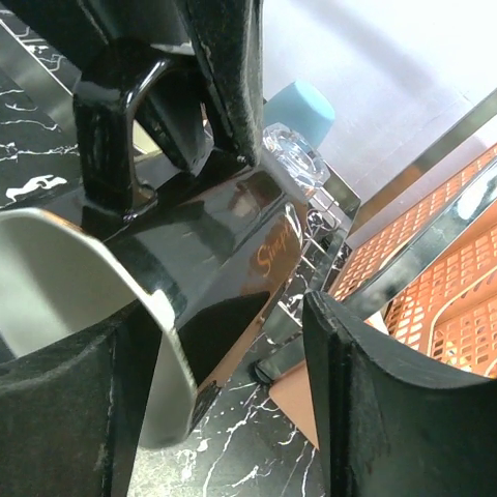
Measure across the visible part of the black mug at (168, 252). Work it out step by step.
Real size ≈ 7.4 cm
Edges: (69, 183), (264, 318)
Size in the image = √((264 − 69)² + (318 − 183)²) = 237 px
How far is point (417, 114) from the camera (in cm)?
53.4
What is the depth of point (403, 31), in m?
0.505
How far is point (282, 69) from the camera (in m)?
0.583
